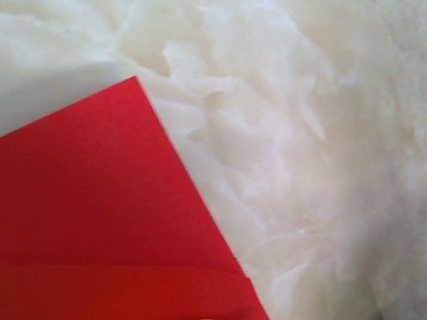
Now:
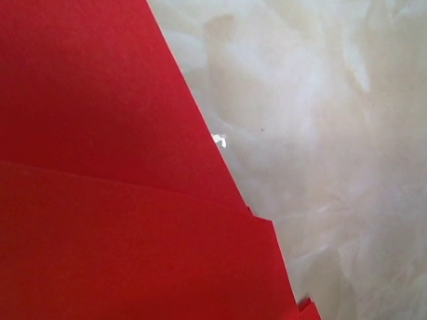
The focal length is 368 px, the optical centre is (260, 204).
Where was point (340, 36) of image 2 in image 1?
[298, 101]
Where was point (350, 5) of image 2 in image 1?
[302, 79]
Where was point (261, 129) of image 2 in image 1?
[249, 169]
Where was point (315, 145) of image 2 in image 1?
[290, 181]
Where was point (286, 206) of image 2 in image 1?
[273, 229]
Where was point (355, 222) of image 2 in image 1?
[330, 242]
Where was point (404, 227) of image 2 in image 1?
[371, 247]
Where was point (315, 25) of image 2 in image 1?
[279, 95]
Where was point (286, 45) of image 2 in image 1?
[260, 109]
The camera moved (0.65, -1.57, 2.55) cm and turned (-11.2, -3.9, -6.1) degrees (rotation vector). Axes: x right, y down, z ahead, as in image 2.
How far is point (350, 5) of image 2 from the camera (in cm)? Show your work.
Match in image 1: (302, 79)
Lens distortion: small
Without the rotation = (302, 79) rotated by (11.2, 3.9, 6.1) degrees = (351, -3)
Disparity in y = -3 - 5 = -8 px, too small to triangulate
Estimated depth ≈ 10.0 cm
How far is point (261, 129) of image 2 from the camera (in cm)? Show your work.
Match in image 1: (249, 169)
Lens distortion: small
Without the rotation = (249, 169) rotated by (11.2, 3.9, 6.1) degrees = (282, 94)
Disparity in y = 94 - 129 = -35 px
Pixels from centre = 94 - 204 = -110 px
Depth = (focal length * move down - pixels from centre * move ahead) / disparity = (368 * (-1.57) - (-110) * 2.55) / (-35) = (-577.76 - (-280.5)) / (-35) = -297.26 / (-35) = 8.5 cm
